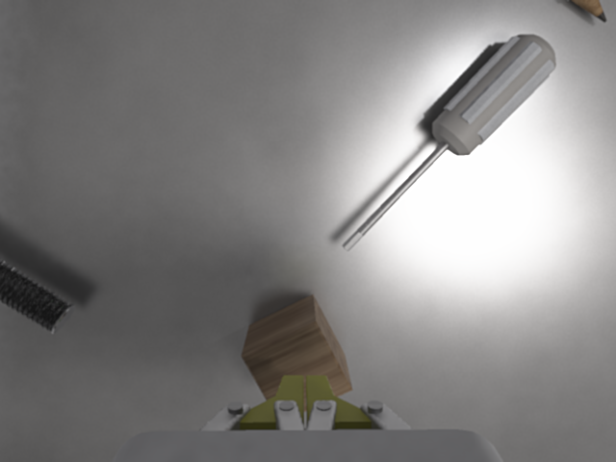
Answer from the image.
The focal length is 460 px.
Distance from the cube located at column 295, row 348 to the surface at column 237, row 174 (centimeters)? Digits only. 8.3
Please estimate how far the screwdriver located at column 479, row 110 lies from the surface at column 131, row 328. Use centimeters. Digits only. 19.0
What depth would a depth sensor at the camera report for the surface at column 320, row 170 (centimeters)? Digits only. 21.6
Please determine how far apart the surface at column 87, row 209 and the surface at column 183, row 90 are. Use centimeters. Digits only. 7.3
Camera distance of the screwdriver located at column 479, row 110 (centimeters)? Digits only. 19.0
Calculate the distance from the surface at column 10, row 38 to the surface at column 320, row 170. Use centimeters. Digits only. 15.0
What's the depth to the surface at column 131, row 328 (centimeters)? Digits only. 22.9
